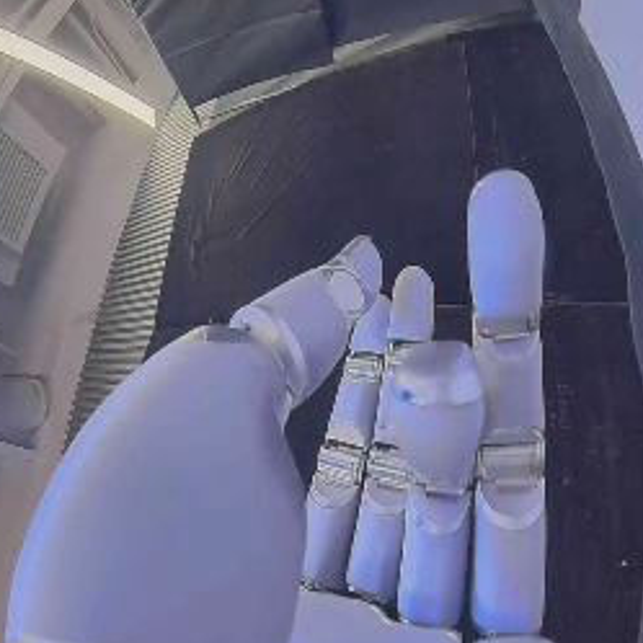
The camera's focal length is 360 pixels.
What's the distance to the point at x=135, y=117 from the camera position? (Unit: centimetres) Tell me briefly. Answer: The point at x=135, y=117 has a depth from the camera of 150.2 cm.
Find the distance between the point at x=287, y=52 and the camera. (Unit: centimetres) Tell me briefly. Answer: Looking through the camera, the point at x=287, y=52 is about 108.1 cm away.
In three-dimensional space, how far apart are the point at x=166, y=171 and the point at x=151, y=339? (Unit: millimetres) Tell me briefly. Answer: Between the point at x=166, y=171 and the point at x=151, y=339, the distance is 641 mm.
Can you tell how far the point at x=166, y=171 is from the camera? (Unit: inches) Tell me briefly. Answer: The distance between the lens and the point at x=166, y=171 is 52.8 in.
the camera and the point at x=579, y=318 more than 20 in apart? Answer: Yes
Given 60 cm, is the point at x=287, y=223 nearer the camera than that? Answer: No
